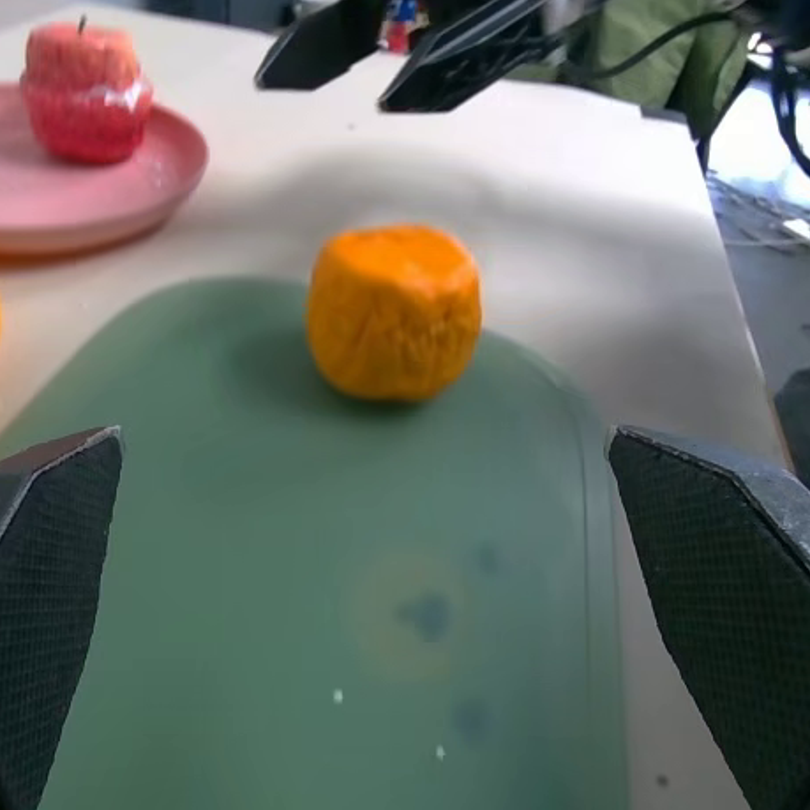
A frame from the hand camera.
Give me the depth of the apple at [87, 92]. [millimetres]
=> 377
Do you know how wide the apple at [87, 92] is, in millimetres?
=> 70
